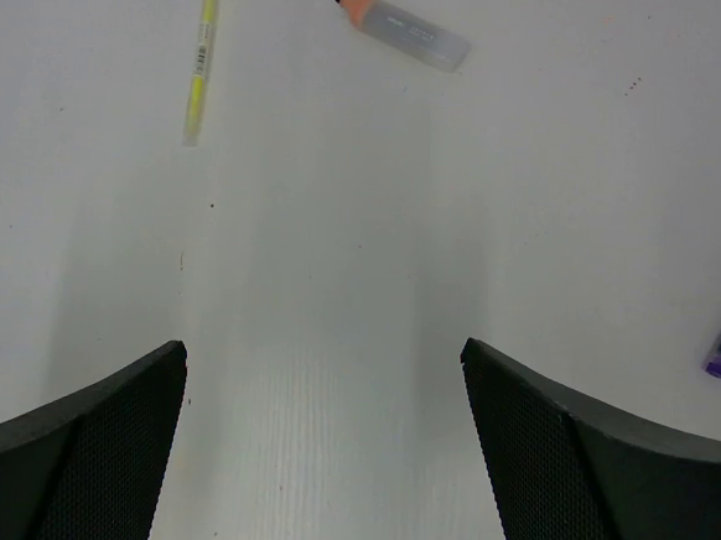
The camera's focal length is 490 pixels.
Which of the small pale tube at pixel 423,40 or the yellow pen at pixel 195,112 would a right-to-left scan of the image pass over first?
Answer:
the small pale tube
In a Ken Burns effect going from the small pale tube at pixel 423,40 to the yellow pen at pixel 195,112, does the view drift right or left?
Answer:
left
